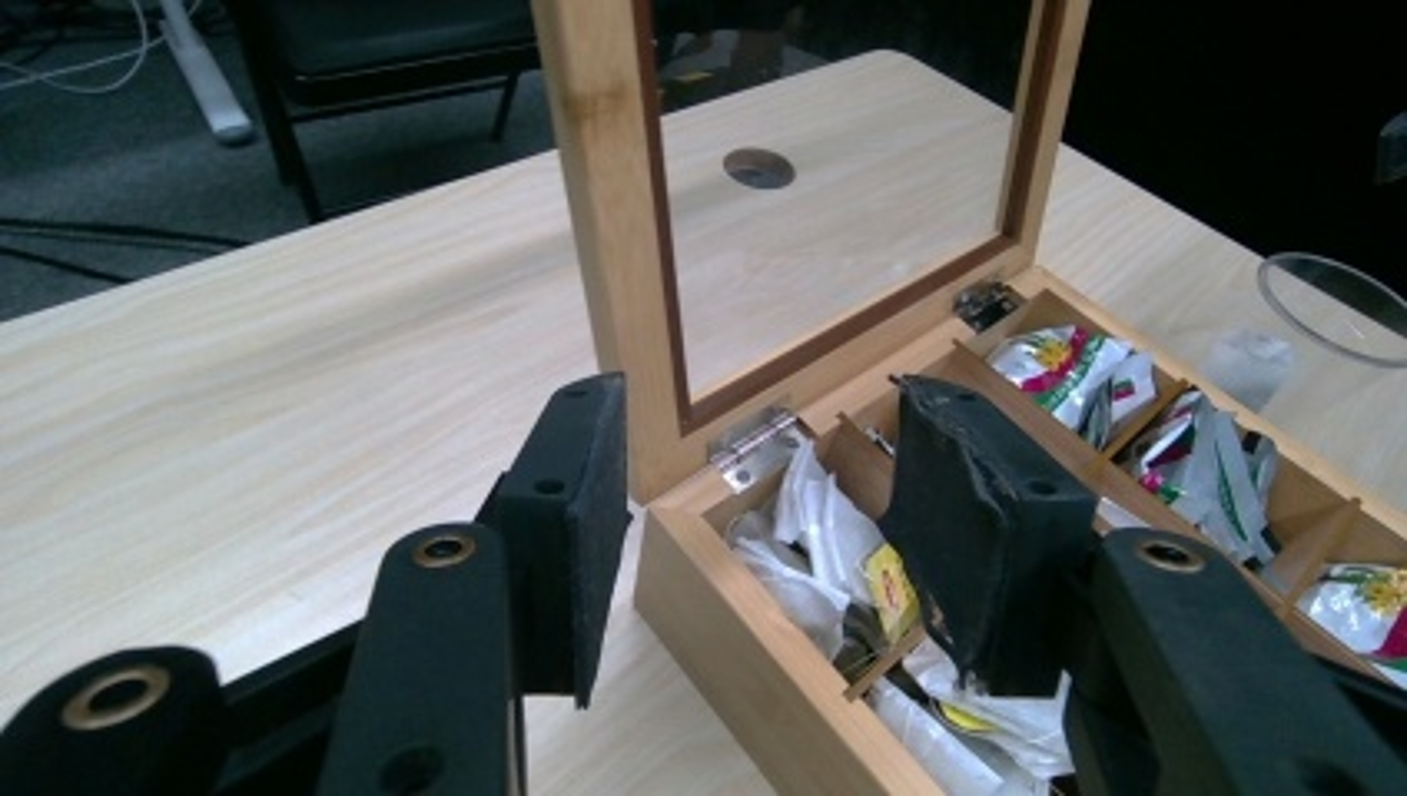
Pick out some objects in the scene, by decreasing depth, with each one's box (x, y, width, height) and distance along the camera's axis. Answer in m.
1. black chair: [226, 0, 315, 222], 0.908 m
2. tea bag packet: [989, 325, 143, 106], 0.311 m
3. tea bag packet: [1078, 352, 77, 96], 0.299 m
4. tea bag packet: [1241, 431, 37, 73], 0.276 m
5. wooden tea box: [534, 0, 873, 793], 0.238 m
6. tea bag packet: [903, 640, 172, 139], 0.194 m
7. tea bag packet: [866, 680, 139, 116], 0.189 m

